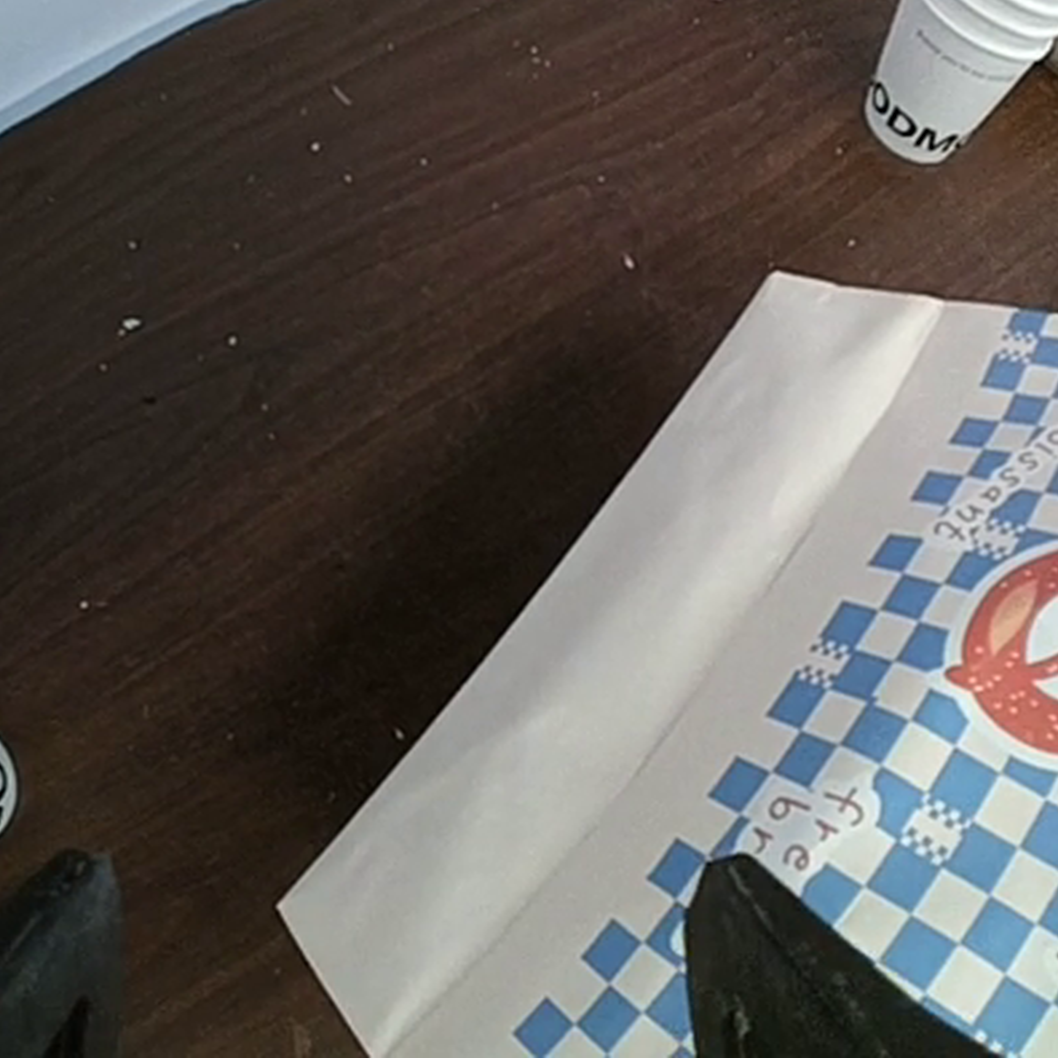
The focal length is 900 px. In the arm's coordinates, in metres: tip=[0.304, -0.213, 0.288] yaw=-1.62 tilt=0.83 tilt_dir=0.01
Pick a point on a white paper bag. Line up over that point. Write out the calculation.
White paper bag: pixel (887, 630)
Spot straight below the gripper: (443, 832)
Gap right in the image ≈ 0.108 m
Gap up in the image ≈ 0.046 m
Image right, in the arm's axes = (cos(yaw), sin(yaw)) = (cos(-1.62), sin(-1.62)) = (-0.049, -0.999)
Image up, in the arm's axes = (-sin(yaw), cos(yaw)) = (0.999, -0.049)
Move = gap right · image right + gap up · image up = 0.108 · (-0.049, -0.999) + 0.046 · (0.999, -0.049) = (0.041, -0.110) m
Target = tip + move = (0.304, -0.213) + (0.041, -0.110) = (0.345, -0.323) m
Length of the move = √(0.041² + (-0.110)²) = 0.117 m
Lined up to begin with (within 0.02 m)? 0.117 ≥ 0.02, so no
